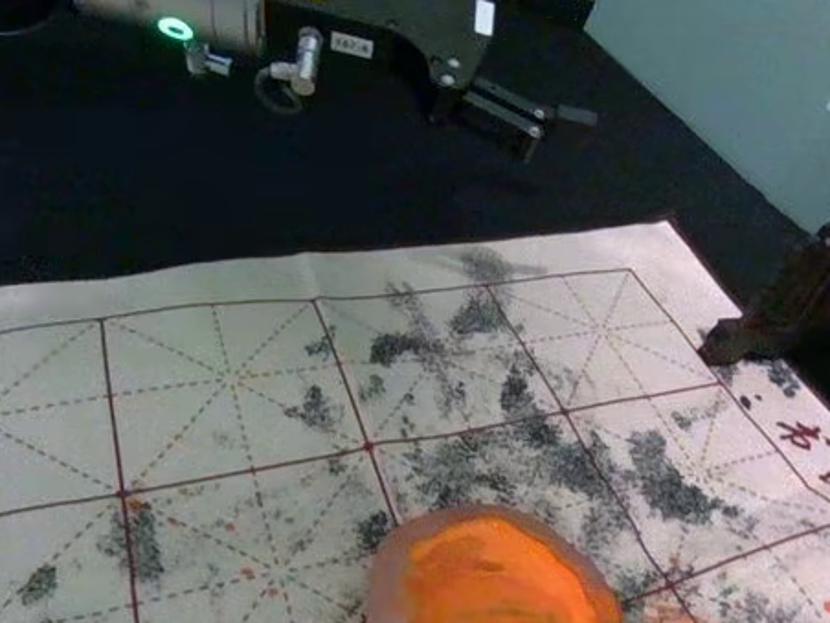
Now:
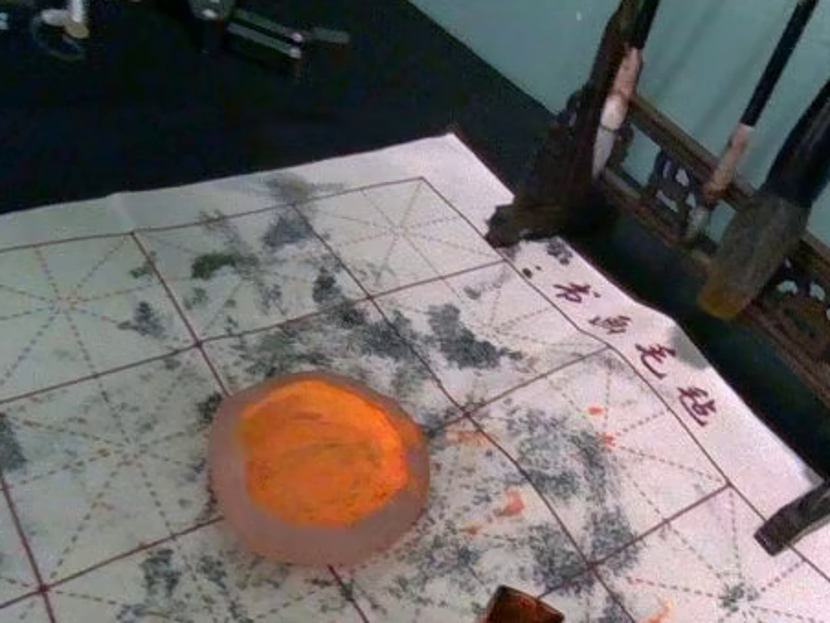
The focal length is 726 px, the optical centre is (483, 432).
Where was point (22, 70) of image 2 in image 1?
[231, 110]
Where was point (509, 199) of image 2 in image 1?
[732, 310]
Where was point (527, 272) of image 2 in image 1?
[746, 402]
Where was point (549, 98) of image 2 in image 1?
[780, 193]
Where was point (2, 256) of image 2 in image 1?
[178, 313]
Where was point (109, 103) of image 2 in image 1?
[309, 152]
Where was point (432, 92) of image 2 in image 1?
[645, 171]
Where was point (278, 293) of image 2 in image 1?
[462, 392]
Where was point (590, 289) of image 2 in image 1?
[820, 433]
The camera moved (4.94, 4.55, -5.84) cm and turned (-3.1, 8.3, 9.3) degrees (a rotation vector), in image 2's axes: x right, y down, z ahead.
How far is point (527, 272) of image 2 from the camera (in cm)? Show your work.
Match in image 1: (746, 402)
Lens distortion: small
With the camera's turn undone = (746, 402) rotated by (3.1, -8.3, -9.3) degrees = (623, 332)
Shift in x = 623 - 527 = 96 px
Pixels from centre = 623 - 483 = 140 px
Depth = (focal length × move right - pixels from centre × move ahead) / shift = (726 × 4.94 - 140 × (-5.84)) / 96 = (3586.44 - (-817.6)) / 96 = 4404.04 / 96 = 45.9 cm
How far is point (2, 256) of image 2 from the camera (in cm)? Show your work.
Match in image 1: (178, 313)
Lens distortion: small
With the camera's turn undone = (178, 313) rotated by (3.1, -8.3, -9.3) degrees = (22, 326)
Shift in y = 326 - 256 = 70 px
Pixels from centre = 326 - 432 = -106 px
Depth = (focal length × move down - pixels from centre × move ahead) / shift = (726 × 4.55 - (-106) × (-5.84)) / 70 = (3303.3 - 619.04) / 70 = 2684.26 / 70 = 38.3 cm
